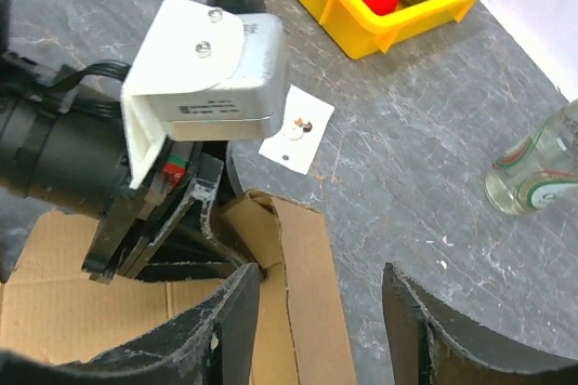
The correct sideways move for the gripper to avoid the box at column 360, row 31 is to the left.
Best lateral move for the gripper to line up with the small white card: left.
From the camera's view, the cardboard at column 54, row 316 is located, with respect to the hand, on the left.
